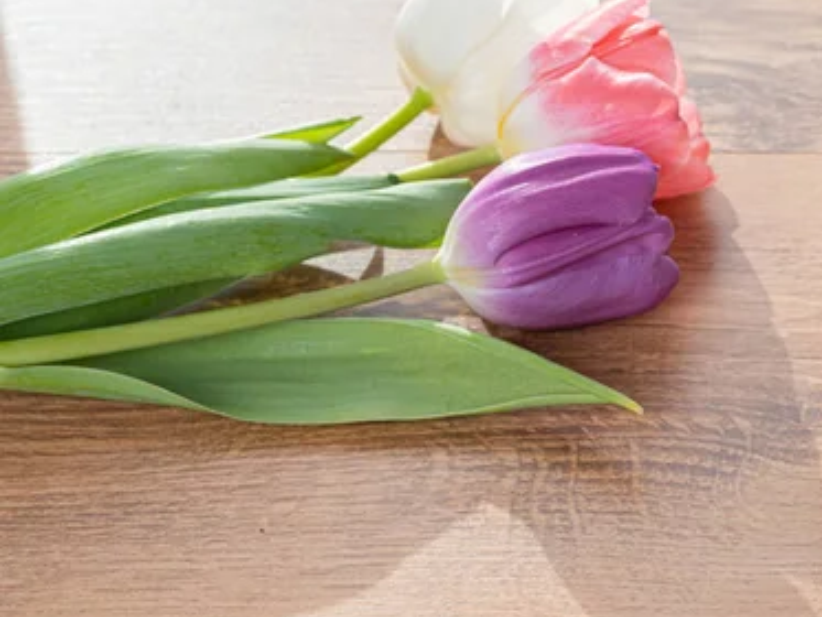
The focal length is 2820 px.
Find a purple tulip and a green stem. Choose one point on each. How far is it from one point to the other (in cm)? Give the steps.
Purple tulip: pixel (563, 239), depth ~ 65.2 cm
Green stem: pixel (384, 131), depth ~ 71.1 cm
Gap in the image plane ~ 5.2 cm
Depth gap = 71.1 - 65.2 = 5.9 cm
Straight-line distance = sqrt(gap in the image plane**2 + depth gap**2) = sqrt(5.2**2 + 5.9**2) = 7.9 cm
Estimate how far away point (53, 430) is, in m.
0.642
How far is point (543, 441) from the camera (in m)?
0.634
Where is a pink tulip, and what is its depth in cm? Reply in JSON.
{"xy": [609, 93], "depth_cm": 67.9}
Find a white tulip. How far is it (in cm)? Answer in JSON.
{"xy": [479, 20], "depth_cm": 71.1}
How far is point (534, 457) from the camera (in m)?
0.630
